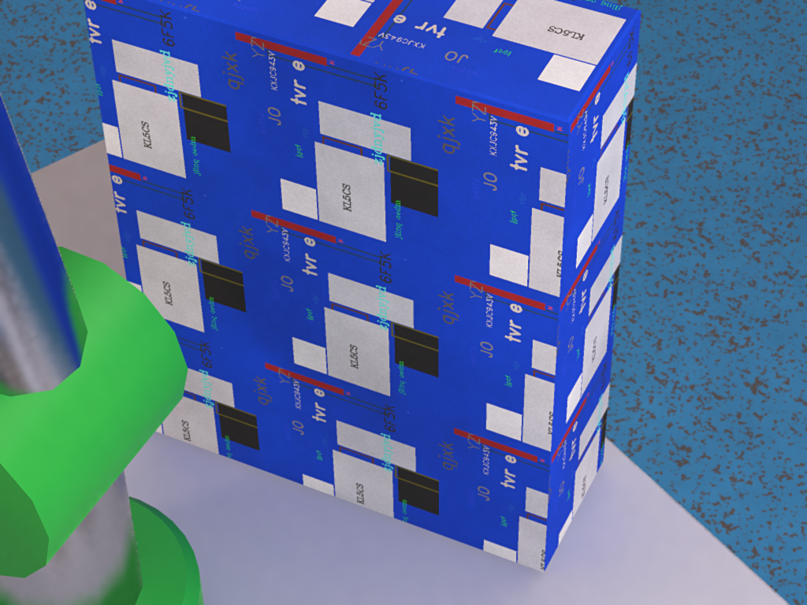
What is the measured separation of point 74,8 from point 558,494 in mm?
1398

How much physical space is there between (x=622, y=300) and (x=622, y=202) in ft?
3.475

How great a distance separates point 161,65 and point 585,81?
13.3cm

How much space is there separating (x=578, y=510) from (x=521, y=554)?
3.3 centimetres

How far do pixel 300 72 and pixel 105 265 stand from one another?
8.0 centimetres

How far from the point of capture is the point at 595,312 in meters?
0.664

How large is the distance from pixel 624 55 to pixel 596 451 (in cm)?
18.1

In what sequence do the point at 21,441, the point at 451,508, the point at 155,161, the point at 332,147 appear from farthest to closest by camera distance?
the point at 451,508, the point at 155,161, the point at 332,147, the point at 21,441

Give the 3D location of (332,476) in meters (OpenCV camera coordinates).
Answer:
(-0.025, 0.062, 0.728)

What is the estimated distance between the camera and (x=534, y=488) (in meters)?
0.682

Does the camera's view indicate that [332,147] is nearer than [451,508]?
Yes

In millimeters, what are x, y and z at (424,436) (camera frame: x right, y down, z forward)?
(7, 45, 689)

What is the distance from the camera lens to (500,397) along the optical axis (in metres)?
0.658

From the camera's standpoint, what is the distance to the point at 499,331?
63.7 centimetres

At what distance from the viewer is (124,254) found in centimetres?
69.6

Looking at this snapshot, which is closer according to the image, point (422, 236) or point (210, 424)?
point (422, 236)

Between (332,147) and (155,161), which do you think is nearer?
(332,147)

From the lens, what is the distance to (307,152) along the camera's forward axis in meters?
0.622

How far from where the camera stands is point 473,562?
71.5cm

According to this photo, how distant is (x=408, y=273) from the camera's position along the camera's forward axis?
63.8 centimetres

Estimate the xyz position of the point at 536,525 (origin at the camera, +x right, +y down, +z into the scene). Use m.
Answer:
(0.045, 0.075, 0.695)

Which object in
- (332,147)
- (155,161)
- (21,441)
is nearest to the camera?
(21,441)

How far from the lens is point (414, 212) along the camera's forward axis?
618 millimetres
